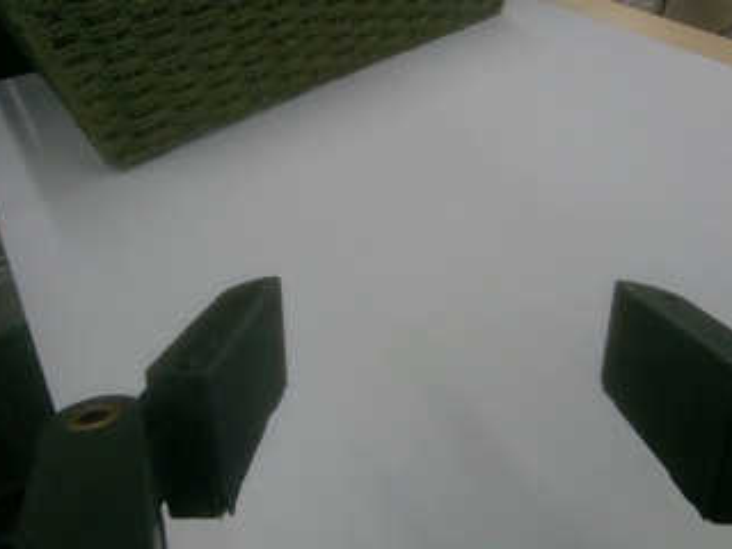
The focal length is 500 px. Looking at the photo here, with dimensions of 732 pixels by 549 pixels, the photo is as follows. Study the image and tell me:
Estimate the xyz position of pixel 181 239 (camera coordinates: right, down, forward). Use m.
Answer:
(-0.105, -0.020, 0.294)

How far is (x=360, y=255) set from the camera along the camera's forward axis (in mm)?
273

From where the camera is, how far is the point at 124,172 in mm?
341

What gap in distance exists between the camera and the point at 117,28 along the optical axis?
0.971 ft

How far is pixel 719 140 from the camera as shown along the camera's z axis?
1.027 ft

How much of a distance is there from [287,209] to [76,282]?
0.120m

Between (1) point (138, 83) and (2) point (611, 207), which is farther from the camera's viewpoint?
(1) point (138, 83)

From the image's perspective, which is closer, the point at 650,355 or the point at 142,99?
the point at 650,355

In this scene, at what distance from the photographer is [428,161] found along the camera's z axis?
32.3 centimetres

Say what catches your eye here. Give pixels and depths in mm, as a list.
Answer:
- green woven basket (248, 58): 351 mm

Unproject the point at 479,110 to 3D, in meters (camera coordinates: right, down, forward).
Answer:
(0.084, -0.120, 0.359)

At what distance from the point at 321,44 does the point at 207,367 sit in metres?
0.360

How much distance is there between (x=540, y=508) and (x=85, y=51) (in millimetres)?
330

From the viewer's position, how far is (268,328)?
0.100m

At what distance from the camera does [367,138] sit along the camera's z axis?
347 mm

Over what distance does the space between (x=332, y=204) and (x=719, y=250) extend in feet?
0.708

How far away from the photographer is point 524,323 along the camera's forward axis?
9.18 inches
